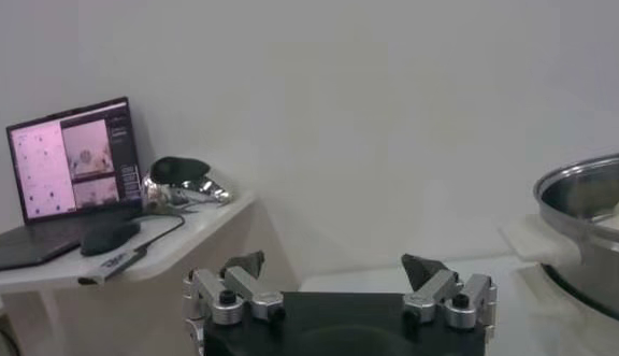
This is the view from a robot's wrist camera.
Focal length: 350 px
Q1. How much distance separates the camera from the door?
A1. There isn't a door in this view.

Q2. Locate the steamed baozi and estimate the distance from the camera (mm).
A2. This image doesn't seem to have a steamed baozi in it.

